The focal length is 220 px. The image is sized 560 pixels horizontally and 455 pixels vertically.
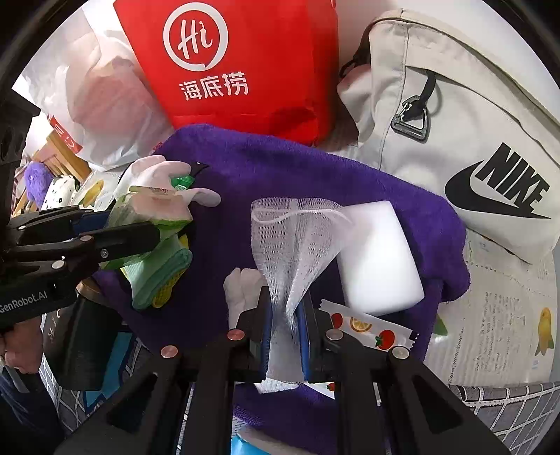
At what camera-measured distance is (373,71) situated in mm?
139

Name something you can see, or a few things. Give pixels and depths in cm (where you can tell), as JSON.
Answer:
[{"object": "white glove", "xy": [154, 168], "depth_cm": 15.6}, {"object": "pale green wipes packet", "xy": [154, 210], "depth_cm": 11.9}, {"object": "red paper bag", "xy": [238, 63], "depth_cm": 15.0}, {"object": "beige Nike bag", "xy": [473, 140]}, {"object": "white sponge block", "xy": [378, 259], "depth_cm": 12.9}, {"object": "white mesh net pouch", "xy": [294, 238]}]

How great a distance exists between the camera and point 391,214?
14.5 cm

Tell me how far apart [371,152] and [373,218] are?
78 millimetres

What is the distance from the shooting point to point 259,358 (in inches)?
2.71

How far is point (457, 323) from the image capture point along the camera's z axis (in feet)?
0.423

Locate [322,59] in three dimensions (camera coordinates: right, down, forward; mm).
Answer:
(36, -167, 148)

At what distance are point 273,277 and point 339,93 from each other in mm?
187

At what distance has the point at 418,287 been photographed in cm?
11.3

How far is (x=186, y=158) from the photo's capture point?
9.89 inches

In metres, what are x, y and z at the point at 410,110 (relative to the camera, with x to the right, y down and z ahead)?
(0.103, -0.104, 0.132)

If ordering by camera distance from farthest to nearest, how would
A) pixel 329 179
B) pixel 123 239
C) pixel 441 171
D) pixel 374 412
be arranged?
pixel 329 179
pixel 441 171
pixel 123 239
pixel 374 412

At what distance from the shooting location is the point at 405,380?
5.0cm

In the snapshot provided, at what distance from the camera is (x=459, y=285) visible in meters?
0.113

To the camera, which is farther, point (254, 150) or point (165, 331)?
point (254, 150)

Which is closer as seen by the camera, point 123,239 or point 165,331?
point 123,239

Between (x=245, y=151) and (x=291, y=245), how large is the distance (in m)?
0.153

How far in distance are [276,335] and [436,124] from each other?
19.4 centimetres
